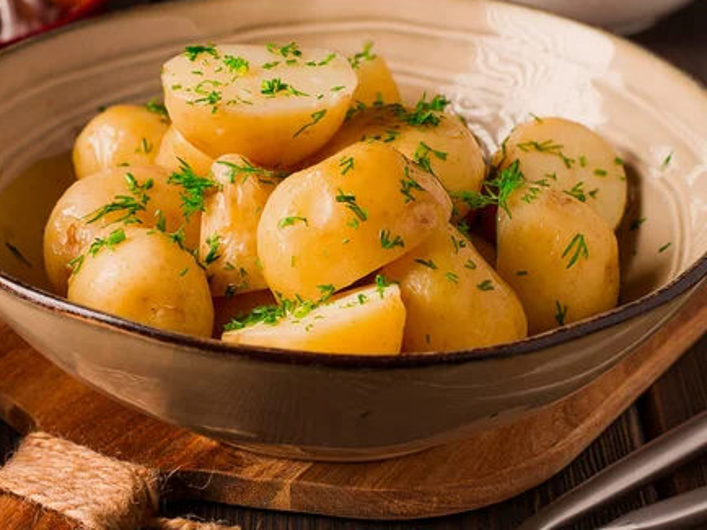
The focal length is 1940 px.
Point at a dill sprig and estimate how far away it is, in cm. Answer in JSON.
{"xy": [281, 310], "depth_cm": 54.9}
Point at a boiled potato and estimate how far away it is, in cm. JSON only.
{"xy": [346, 219], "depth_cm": 53.5}
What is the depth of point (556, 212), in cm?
57.8
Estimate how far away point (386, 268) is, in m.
0.553
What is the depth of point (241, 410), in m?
0.536
